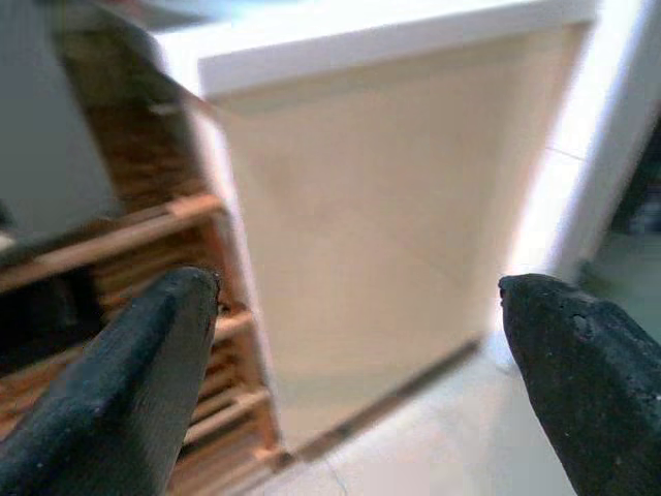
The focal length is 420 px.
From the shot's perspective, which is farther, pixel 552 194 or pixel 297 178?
pixel 552 194

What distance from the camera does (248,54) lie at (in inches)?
14.72

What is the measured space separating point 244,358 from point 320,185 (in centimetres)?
30.3

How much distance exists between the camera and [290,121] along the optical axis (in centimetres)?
43.5

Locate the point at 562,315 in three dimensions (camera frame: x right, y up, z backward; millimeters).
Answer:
(42, -13, -76)

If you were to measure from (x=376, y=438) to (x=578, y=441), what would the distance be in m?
0.916

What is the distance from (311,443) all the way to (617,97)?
86.2cm

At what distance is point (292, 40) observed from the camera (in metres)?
0.390

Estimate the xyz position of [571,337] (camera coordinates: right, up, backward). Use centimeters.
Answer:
(4.2, -1.6, -7.3)

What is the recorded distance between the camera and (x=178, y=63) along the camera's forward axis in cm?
39.0

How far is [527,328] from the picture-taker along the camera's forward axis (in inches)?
3.47

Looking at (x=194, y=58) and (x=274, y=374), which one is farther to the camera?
(x=274, y=374)

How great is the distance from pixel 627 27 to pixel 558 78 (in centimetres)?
10.2

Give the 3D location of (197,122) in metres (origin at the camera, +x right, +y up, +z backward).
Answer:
(-0.136, 0.123, -0.428)

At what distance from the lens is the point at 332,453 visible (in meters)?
0.886

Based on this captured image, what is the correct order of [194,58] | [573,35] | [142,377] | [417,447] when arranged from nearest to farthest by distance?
[142,377]
[194,58]
[573,35]
[417,447]

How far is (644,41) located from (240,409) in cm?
86.0

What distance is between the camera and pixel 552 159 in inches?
28.77

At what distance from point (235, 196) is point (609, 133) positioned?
66.6cm

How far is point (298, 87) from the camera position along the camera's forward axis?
41.7 centimetres

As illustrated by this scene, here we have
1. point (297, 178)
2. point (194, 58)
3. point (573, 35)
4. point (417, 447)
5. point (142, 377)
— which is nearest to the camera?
point (142, 377)

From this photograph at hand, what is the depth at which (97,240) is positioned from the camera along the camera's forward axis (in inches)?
17.05

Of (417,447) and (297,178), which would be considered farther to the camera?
(417,447)
